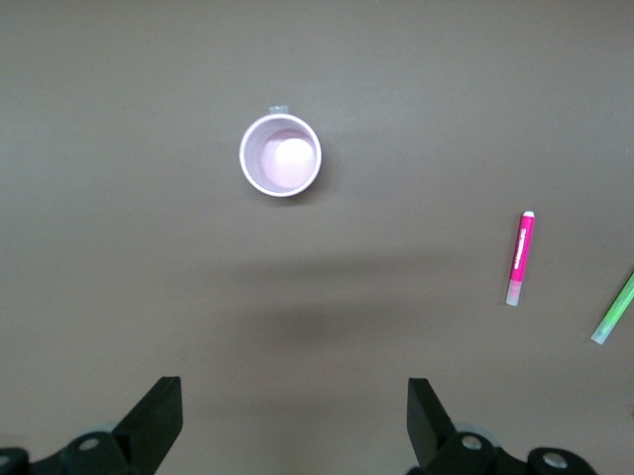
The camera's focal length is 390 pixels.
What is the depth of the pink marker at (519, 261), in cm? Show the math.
True size: about 13.4 cm
Edges: (511, 305), (529, 211)
Size in the image = sqrt((529 - 511)^2 + (305 - 211)^2) = 96 px
Distance = focal length * true size / size in the image = 390 * 13.4 / 96 = 54.4 cm
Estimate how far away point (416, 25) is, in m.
0.48
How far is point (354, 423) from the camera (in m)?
0.58
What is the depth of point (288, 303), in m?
0.55
